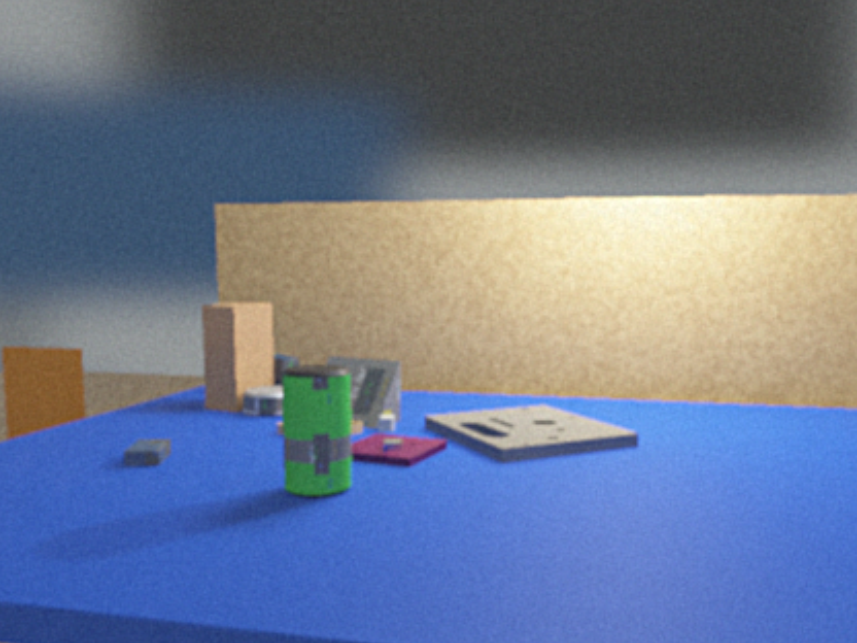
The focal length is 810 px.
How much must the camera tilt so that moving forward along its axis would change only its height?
Approximately 86°
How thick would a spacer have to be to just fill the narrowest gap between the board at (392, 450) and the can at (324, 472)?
Approximately 0.08 m
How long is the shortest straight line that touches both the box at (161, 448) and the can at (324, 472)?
Approximately 0.18 m
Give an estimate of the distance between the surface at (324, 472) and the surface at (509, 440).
Approximately 0.26 m
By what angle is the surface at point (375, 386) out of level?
Approximately 53°
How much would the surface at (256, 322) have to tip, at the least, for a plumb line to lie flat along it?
Approximately 0°
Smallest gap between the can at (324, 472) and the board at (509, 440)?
Approximately 0.18 m
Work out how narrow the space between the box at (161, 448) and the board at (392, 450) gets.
Approximately 0.19 m
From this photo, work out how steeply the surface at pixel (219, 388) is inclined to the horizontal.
Approximately 90°
